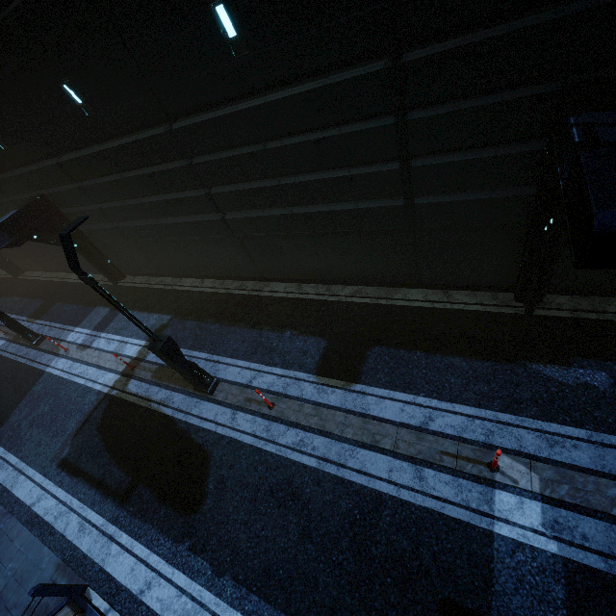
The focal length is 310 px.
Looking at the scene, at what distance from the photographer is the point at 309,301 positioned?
10742 mm

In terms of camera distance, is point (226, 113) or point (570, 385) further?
point (226, 113)

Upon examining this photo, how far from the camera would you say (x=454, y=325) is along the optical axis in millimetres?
8320

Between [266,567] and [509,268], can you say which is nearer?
[266,567]

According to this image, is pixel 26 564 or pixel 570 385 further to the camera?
pixel 26 564

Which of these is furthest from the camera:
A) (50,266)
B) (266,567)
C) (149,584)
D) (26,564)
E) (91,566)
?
(50,266)

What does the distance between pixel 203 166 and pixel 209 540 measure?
372 inches

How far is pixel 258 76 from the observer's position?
21.8 feet

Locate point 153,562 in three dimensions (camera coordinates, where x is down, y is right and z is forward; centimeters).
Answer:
(569, -345, 688)

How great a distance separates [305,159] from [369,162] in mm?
1549

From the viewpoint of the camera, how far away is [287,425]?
316 inches

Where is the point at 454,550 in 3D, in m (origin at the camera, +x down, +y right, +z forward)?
(4.28, 2.60, 5.45)

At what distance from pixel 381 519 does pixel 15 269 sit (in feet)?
91.6

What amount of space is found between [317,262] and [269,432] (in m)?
5.58

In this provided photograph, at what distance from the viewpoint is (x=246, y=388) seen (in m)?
9.16

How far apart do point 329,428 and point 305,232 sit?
5.65 m

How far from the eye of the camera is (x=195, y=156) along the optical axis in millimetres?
8914

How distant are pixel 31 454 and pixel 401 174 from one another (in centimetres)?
1418

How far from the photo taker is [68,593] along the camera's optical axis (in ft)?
21.7

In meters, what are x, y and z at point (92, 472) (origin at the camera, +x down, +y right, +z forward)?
(4.79, -6.28, 8.98)

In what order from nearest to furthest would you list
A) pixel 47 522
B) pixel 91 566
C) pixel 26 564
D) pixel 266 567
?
pixel 266 567 < pixel 91 566 < pixel 26 564 < pixel 47 522

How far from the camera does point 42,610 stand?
274 inches

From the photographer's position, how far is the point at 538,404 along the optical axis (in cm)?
649
